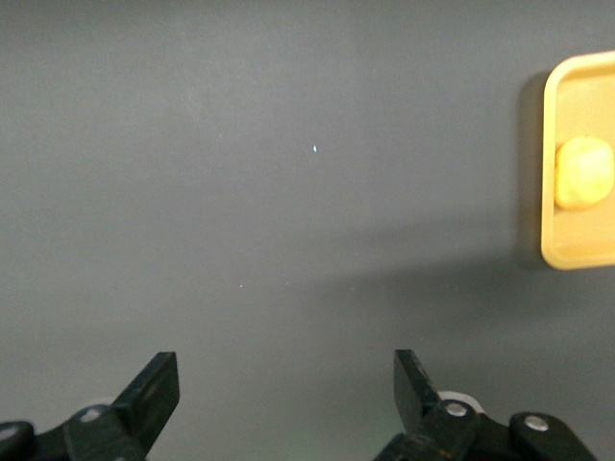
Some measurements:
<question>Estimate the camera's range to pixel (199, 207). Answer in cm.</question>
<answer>51 cm</answer>
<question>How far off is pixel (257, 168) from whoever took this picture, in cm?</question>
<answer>50 cm</answer>
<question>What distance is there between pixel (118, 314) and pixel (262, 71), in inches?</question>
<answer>16 in</answer>
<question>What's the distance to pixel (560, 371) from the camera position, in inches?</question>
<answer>22 in</answer>
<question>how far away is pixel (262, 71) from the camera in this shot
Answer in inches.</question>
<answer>18 in</answer>
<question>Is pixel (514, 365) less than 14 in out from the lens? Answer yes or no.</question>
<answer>No</answer>
